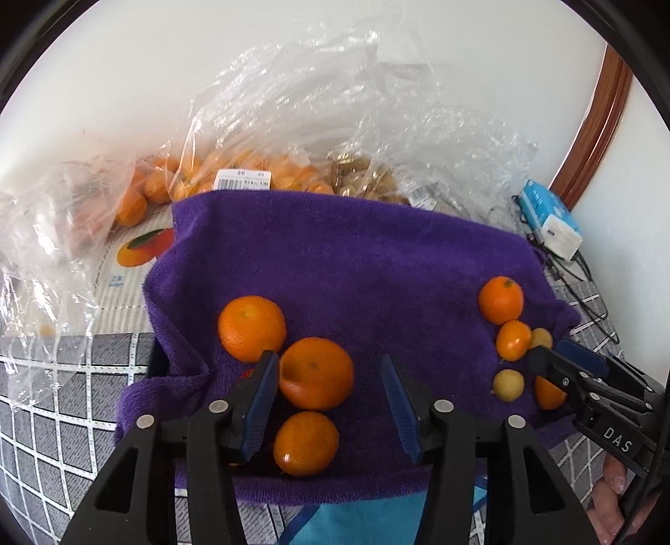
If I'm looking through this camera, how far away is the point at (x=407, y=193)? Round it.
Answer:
roughly 0.23 metres
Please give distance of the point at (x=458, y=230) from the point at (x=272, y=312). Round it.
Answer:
roughly 0.19 metres
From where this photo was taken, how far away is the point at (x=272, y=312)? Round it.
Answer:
roughly 0.14 metres
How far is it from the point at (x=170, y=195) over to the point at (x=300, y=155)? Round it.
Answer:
roughly 0.14 metres
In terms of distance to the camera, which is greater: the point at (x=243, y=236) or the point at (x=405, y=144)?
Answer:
the point at (x=405, y=144)
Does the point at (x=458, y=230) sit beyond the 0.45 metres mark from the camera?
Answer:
nope
